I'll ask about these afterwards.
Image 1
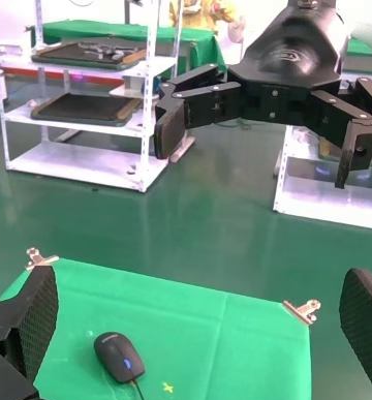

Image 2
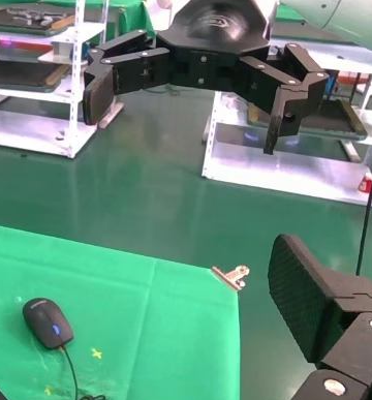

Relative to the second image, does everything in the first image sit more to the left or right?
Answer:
right
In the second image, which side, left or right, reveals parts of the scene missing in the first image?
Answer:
right
